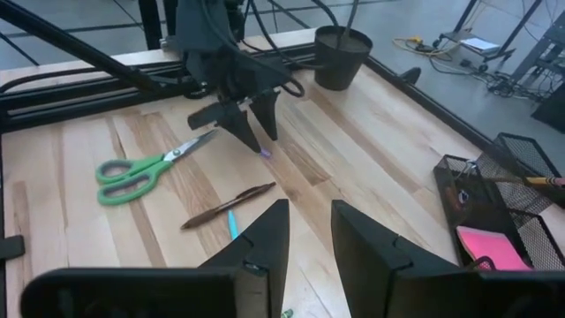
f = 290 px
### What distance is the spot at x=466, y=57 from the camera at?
Approximately 295.0cm.

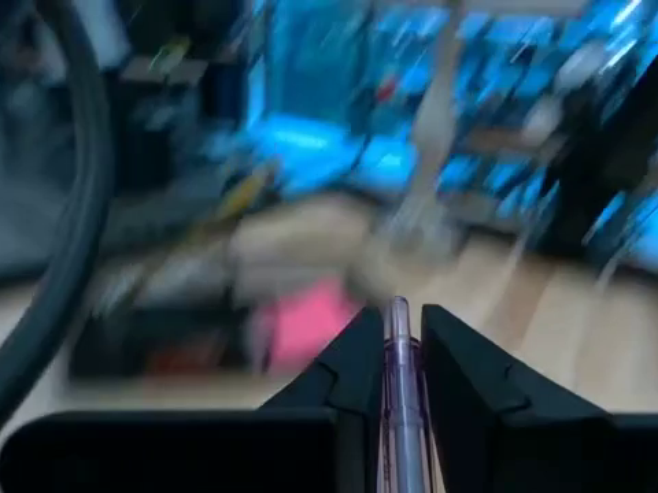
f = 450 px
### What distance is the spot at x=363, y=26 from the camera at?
Approximately 408.6cm.

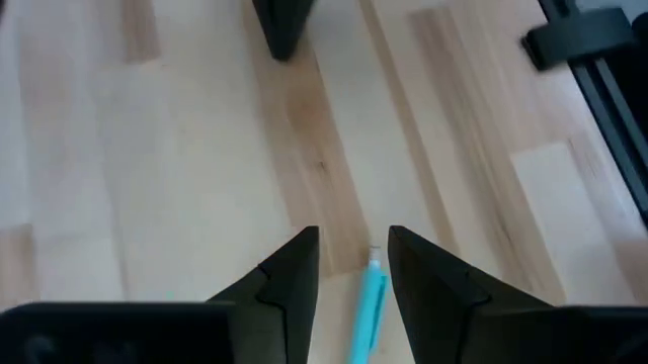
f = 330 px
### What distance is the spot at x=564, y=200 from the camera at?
Approximately 17.2cm.

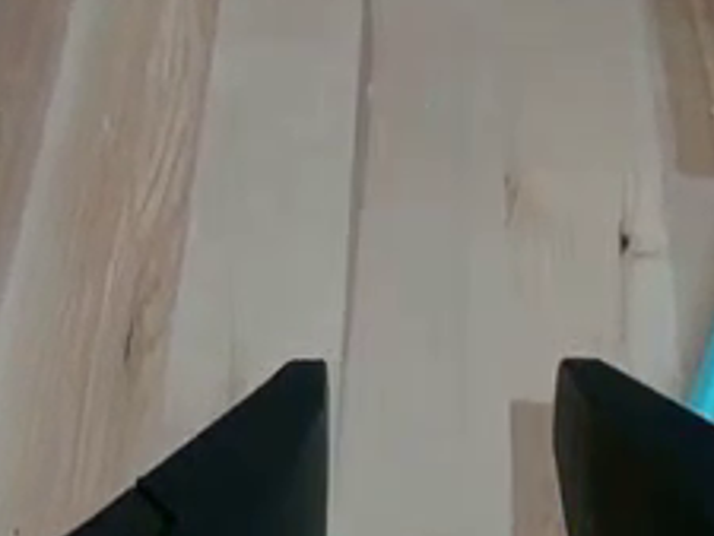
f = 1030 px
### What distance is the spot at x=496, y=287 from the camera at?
Approximately 27.9cm.

